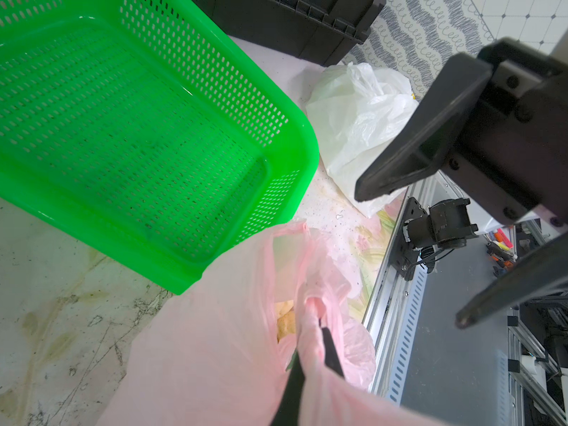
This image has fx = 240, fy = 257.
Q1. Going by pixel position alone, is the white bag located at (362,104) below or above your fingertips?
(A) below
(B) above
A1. B

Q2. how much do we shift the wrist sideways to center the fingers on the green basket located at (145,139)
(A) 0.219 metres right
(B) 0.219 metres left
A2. B

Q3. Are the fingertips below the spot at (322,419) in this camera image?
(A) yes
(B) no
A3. B

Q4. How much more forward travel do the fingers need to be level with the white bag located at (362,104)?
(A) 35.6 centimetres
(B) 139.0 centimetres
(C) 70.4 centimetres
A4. A

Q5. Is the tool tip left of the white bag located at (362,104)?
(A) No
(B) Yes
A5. B

